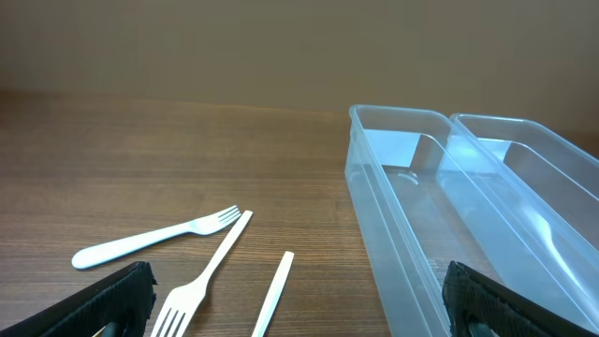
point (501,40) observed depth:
55.8 centimeters
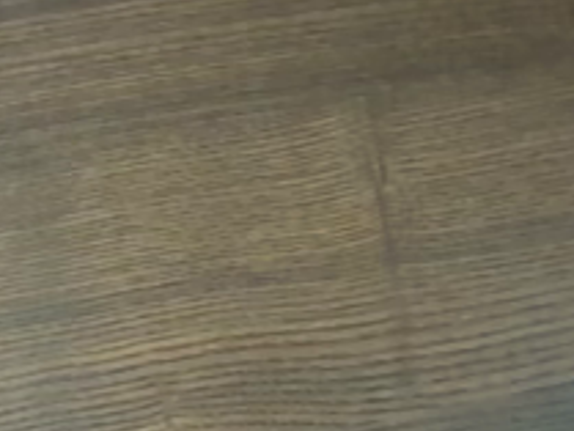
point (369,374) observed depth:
27.2 centimeters
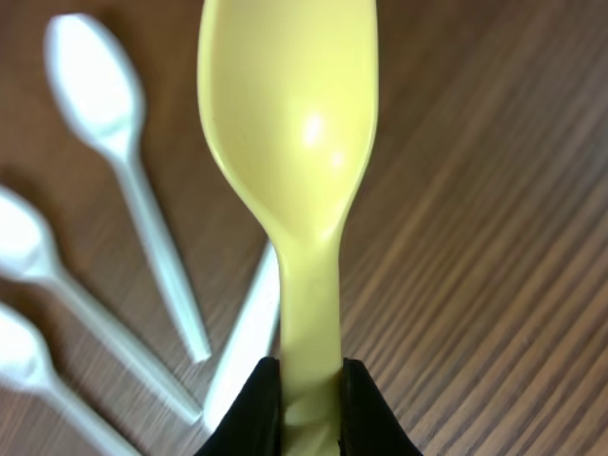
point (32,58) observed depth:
21.1 centimeters
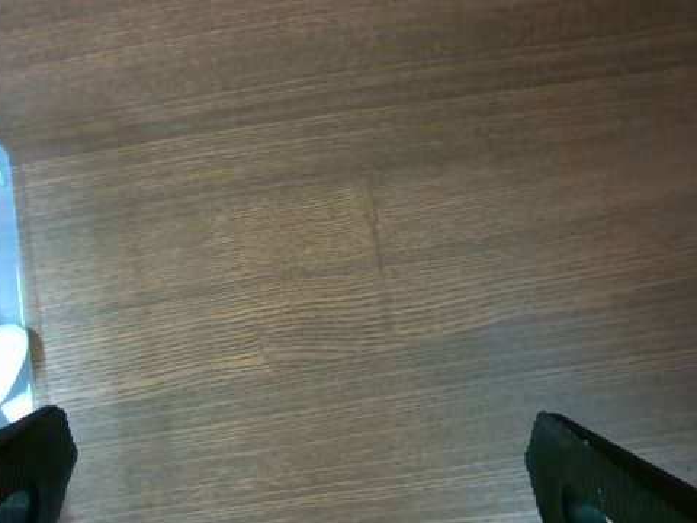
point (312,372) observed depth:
26.7 centimeters
